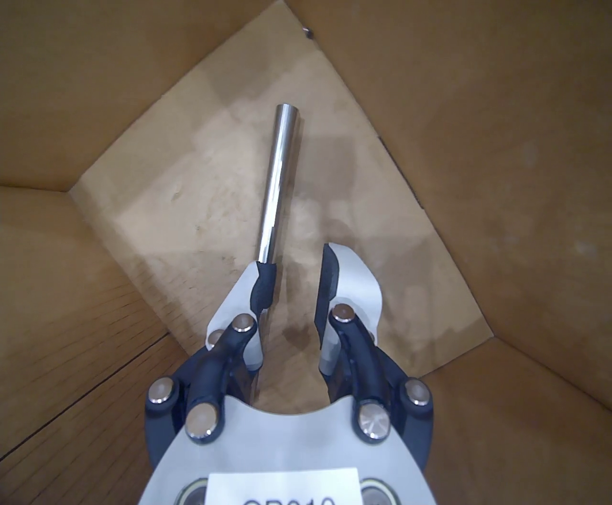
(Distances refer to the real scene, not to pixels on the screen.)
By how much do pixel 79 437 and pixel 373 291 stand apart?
16.2cm

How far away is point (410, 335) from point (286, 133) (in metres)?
0.179

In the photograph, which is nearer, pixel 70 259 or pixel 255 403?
pixel 70 259

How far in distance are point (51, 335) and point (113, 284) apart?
0.194 feet

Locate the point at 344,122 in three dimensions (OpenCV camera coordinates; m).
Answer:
(0.031, -0.096, 0.162)

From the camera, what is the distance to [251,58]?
0.158 meters

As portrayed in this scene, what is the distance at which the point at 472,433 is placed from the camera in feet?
0.459

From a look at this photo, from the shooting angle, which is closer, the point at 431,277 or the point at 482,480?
the point at 482,480

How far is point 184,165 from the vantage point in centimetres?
17.5

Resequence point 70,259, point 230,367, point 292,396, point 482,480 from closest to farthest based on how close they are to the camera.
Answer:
point 230,367, point 482,480, point 70,259, point 292,396

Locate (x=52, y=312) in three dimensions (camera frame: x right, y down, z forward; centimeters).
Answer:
(-14.5, 3.2, 12.9)

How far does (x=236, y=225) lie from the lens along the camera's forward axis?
181 millimetres

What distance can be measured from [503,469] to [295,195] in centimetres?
20.6

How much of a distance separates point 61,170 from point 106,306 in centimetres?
10.9

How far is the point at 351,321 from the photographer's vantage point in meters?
0.088

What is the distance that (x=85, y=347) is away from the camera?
136 millimetres

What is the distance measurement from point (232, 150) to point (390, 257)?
0.472 feet

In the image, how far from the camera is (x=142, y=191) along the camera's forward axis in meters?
0.180

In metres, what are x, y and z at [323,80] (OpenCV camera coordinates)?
(0.017, -0.126, 0.158)

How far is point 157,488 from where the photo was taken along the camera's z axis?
0.056m

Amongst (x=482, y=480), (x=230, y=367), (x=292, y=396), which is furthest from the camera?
(x=292, y=396)

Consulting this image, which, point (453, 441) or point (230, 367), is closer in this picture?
point (230, 367)

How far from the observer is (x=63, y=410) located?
0.110 m
